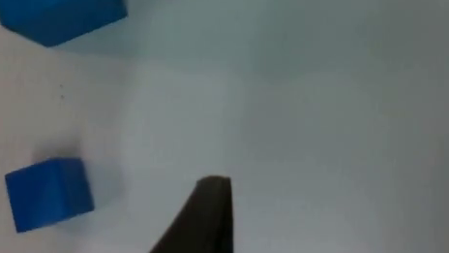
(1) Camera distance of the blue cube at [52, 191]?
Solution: approx. 285 millimeters
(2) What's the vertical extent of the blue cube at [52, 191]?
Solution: approx. 28 millimeters
